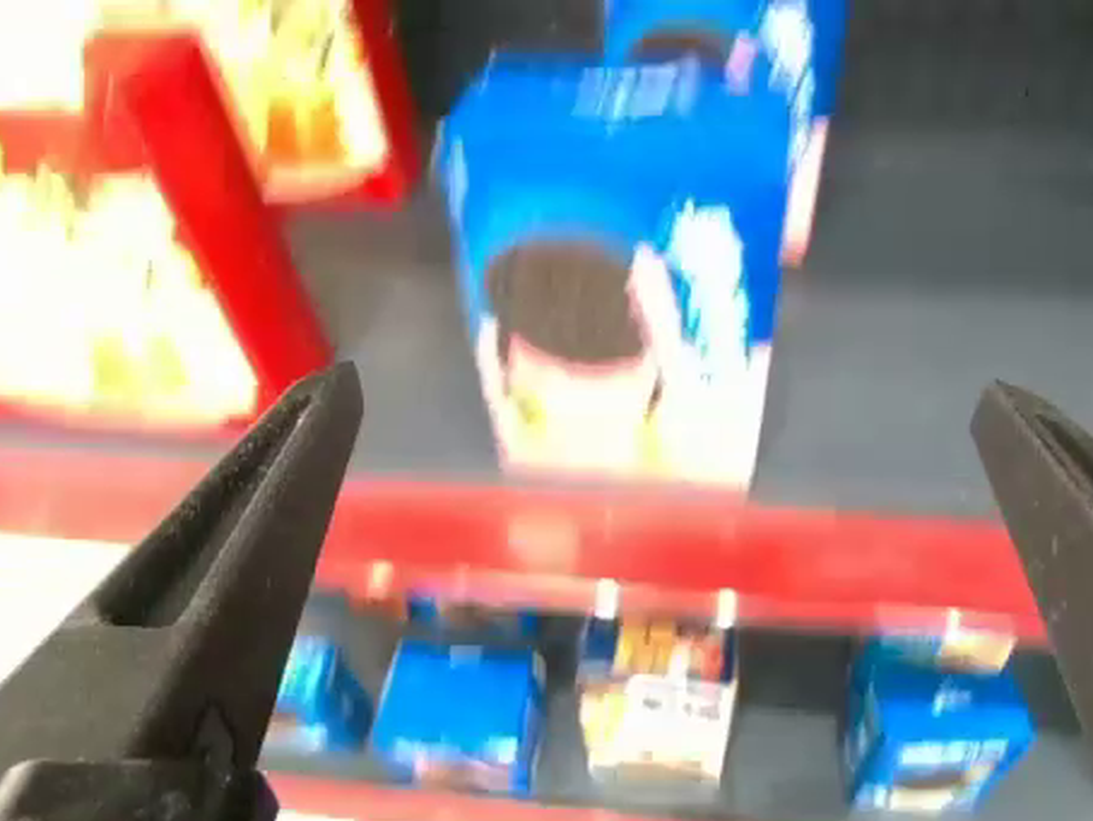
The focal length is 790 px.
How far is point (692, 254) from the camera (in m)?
0.23
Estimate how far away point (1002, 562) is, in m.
0.29
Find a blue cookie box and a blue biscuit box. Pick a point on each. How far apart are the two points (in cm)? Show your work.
Blue cookie box: pixel (463, 699), depth ~ 60.5 cm
Blue biscuit box: pixel (612, 164), depth ~ 21.1 cm
Offset in the image plane ~ 29.3 cm
Depth offset = 60.5 - 21.1 = 39.4 cm
Straight-line distance = sqrt(offset in the image plane**2 + depth offset**2) = sqrt(29.3**2 + 39.4**2) = 49.1 cm
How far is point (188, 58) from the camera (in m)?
0.25
